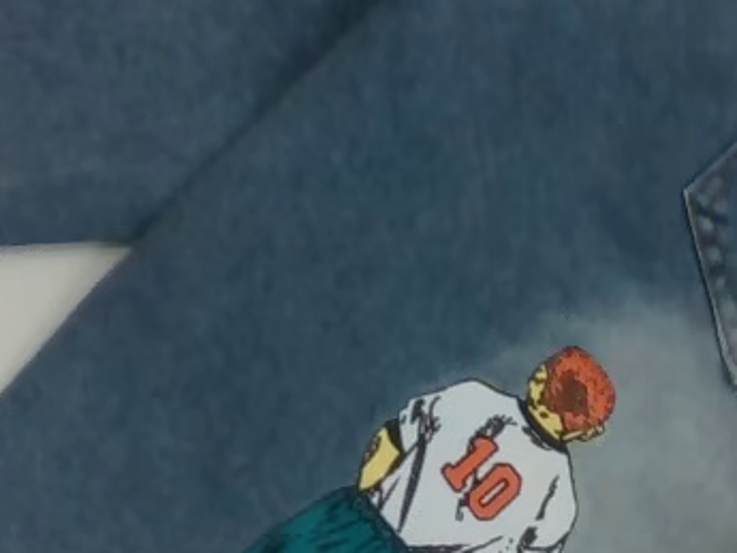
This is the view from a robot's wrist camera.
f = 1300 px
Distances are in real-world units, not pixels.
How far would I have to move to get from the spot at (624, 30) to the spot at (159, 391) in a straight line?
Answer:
7.6 inches
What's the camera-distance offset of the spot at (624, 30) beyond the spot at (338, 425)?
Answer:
2.7 inches
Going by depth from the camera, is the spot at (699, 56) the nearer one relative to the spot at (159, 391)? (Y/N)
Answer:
N
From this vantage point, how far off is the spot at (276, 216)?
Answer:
15.0 inches
